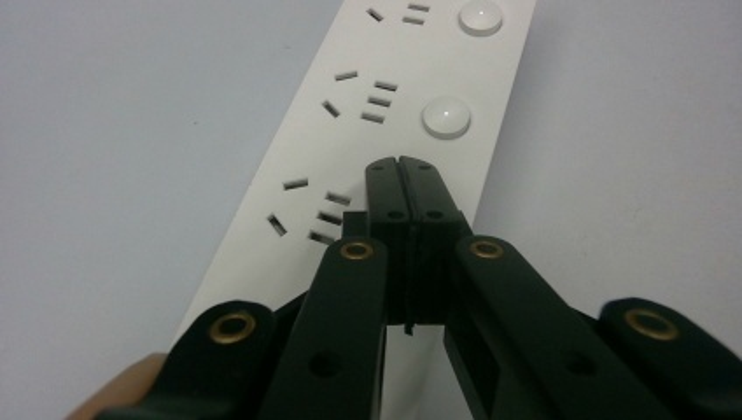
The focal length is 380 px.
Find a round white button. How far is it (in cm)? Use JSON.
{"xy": [447, 114], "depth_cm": 11.7}
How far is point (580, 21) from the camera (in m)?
0.164
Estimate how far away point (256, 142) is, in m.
0.160
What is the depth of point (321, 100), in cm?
12.7
